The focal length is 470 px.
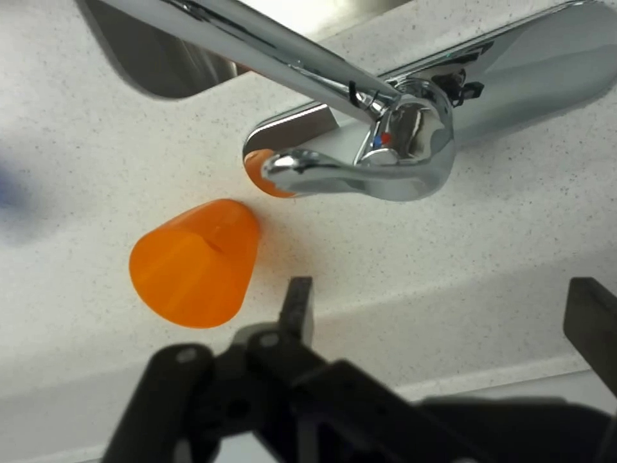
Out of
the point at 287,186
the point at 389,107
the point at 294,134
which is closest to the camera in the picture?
the point at 287,186

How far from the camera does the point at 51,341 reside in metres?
0.477

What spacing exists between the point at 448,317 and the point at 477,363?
0.051 metres

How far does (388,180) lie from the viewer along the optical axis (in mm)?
182

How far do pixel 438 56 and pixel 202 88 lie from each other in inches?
6.42

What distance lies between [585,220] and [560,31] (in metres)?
0.130

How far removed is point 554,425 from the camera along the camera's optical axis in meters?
0.086

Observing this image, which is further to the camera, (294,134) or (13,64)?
(13,64)

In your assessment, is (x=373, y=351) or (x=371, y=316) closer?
(x=373, y=351)

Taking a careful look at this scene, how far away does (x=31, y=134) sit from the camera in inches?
14.91

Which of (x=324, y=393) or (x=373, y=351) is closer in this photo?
(x=324, y=393)

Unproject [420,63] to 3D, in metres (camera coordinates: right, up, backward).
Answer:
(0.070, 0.105, -0.290)

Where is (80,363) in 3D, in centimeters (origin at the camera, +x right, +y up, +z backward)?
(-22.3, -13.0, -48.3)

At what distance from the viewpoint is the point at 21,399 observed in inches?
20.03

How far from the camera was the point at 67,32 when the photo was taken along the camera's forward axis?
1.104 feet

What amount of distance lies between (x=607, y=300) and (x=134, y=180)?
33.7cm

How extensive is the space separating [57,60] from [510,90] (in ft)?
1.012

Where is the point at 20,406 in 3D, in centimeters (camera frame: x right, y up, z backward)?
(-28.5, -17.4, -49.4)

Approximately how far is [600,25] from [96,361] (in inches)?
19.54

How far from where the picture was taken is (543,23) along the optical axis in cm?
26.6

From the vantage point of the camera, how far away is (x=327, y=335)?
373 millimetres

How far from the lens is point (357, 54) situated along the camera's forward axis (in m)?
0.302

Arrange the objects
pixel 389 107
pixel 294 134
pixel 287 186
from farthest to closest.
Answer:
pixel 294 134
pixel 389 107
pixel 287 186
